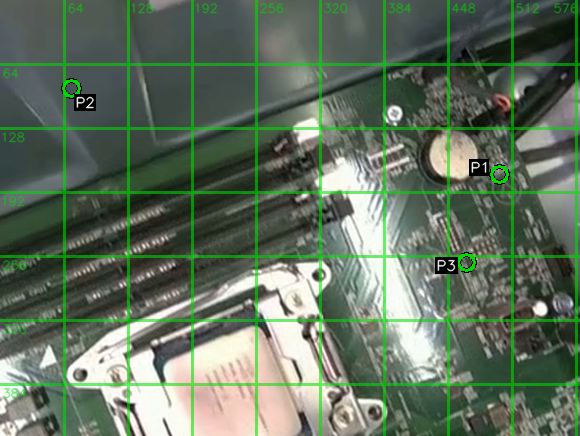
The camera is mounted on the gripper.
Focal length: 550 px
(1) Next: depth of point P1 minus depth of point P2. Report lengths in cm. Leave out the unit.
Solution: 10.5
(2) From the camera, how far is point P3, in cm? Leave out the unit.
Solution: 22.0
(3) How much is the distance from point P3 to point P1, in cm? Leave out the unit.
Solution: 3.8
